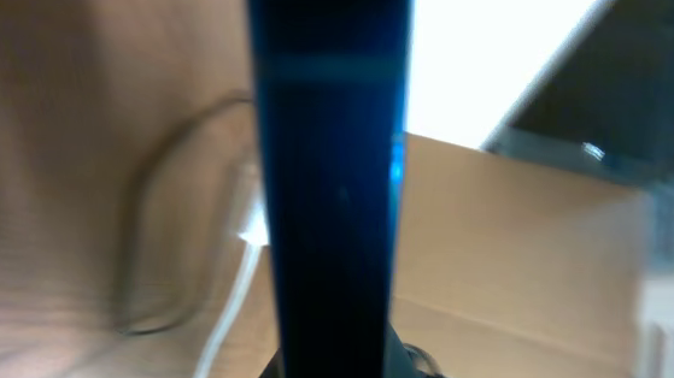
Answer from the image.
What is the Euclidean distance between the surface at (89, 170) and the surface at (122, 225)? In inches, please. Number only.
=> 2.3
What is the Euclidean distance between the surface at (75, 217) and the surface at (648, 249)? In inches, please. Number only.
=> 40.9
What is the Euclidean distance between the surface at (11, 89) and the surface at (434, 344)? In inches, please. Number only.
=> 33.9
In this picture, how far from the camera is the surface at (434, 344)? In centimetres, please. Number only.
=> 85.3
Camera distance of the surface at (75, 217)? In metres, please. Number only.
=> 0.231
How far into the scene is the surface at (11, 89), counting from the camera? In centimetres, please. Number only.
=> 17.4
